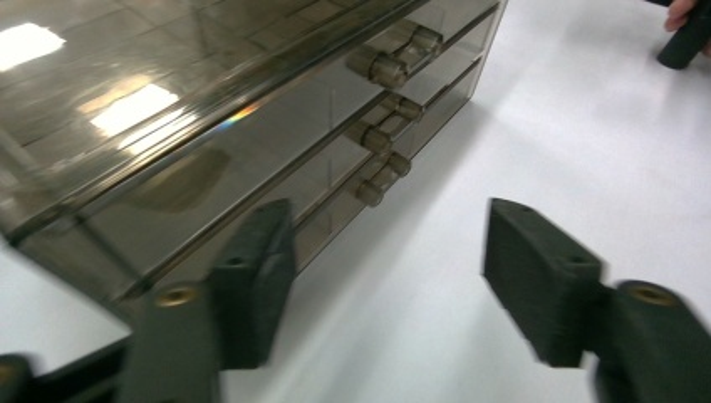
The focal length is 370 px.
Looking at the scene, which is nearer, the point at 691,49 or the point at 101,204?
the point at 101,204

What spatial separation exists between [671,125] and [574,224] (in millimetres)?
139

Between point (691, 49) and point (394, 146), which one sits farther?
point (691, 49)

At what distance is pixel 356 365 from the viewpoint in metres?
0.15

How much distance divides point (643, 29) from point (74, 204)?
1.484 ft

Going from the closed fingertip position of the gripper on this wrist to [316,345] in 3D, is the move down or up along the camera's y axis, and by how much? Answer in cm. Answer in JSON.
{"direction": "down", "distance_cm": 5.3}

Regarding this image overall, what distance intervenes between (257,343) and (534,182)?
0.20m

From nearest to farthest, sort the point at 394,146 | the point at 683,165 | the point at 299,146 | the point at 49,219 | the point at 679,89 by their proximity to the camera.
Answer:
the point at 49,219
the point at 299,146
the point at 394,146
the point at 683,165
the point at 679,89

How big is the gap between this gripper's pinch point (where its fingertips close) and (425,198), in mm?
93

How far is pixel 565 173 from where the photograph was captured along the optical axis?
22.2 centimetres

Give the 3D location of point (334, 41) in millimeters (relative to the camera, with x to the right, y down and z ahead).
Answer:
(-6, -48, 109)

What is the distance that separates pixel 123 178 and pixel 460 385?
0.14 m

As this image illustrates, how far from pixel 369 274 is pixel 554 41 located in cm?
27.5

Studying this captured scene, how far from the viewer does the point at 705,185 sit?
0.745 ft

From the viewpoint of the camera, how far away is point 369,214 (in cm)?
19.2

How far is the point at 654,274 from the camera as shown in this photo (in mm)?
187

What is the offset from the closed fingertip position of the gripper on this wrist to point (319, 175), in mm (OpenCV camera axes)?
(-22, -17, 16)

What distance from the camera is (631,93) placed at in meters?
0.28

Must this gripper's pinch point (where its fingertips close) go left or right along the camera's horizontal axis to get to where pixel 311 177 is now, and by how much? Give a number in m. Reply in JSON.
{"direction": "left", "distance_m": 0.025}

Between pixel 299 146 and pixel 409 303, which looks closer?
pixel 299 146

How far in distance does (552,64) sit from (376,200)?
0.22 metres

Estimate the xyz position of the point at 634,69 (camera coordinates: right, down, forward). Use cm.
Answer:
(23.0, -10.9, 29.8)

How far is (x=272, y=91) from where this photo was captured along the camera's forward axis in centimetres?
8.5

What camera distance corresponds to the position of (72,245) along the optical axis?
0.07 meters

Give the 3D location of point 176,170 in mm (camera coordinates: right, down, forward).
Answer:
(-41, -7, 84)

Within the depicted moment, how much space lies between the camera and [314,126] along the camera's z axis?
0.12 m

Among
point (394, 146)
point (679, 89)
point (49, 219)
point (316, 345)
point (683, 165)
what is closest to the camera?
point (49, 219)
